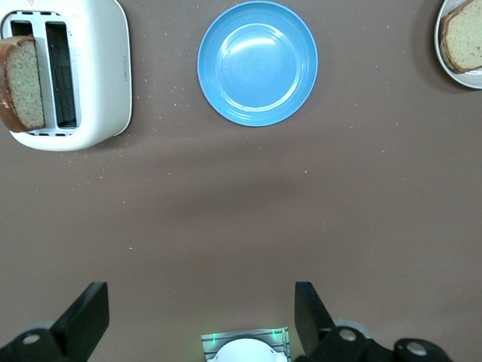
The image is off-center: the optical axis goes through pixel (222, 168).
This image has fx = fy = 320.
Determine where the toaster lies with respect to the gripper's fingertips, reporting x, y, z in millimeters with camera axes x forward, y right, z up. [212, -164, 236]
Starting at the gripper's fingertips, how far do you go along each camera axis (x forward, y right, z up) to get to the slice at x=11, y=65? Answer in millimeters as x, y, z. [176, -218, 175]
